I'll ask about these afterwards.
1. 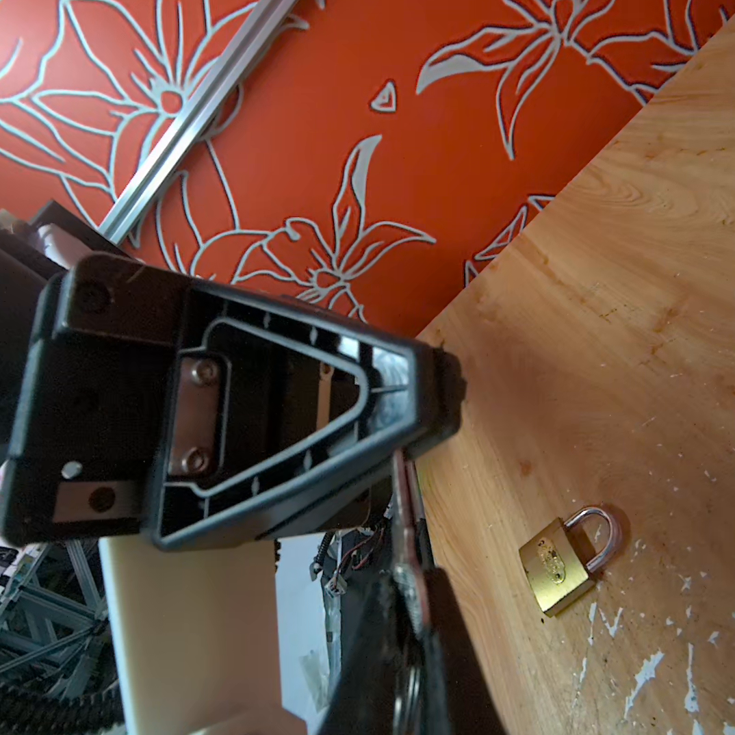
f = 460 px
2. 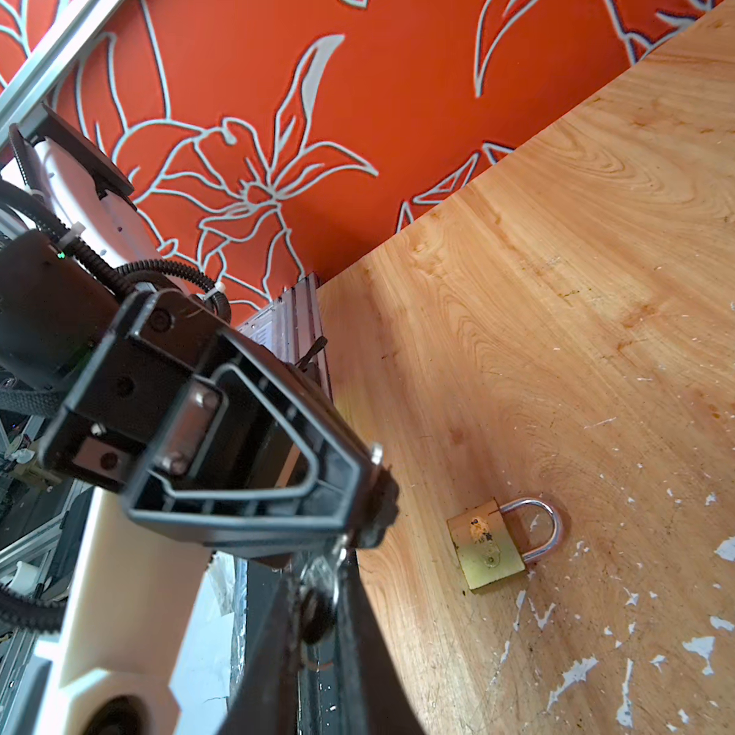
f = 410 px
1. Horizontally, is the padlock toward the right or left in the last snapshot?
Right.
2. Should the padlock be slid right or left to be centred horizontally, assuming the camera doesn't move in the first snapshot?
Left.
